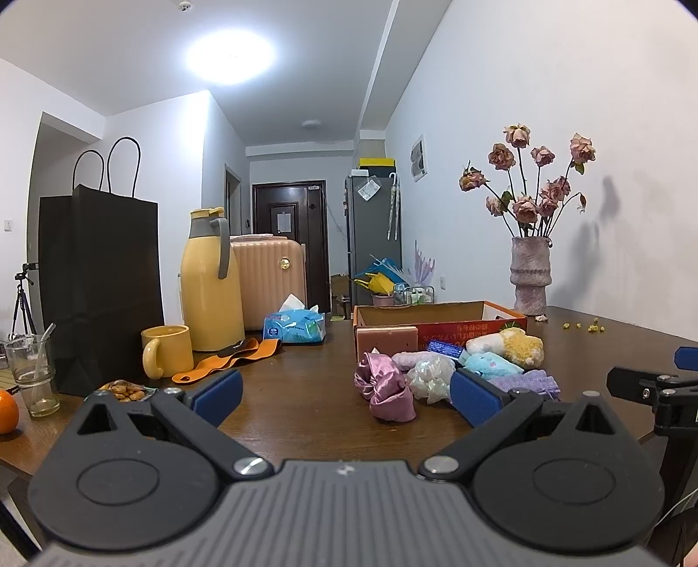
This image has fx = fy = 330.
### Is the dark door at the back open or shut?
The door is shut.

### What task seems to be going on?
handling items on a table

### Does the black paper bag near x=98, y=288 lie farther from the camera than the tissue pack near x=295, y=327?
no

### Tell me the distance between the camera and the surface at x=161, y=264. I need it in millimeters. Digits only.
2839

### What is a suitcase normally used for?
It is used to carry clothes and belongings when travelling.

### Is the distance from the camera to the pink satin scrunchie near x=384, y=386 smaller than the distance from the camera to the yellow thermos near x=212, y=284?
yes

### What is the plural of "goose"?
geese

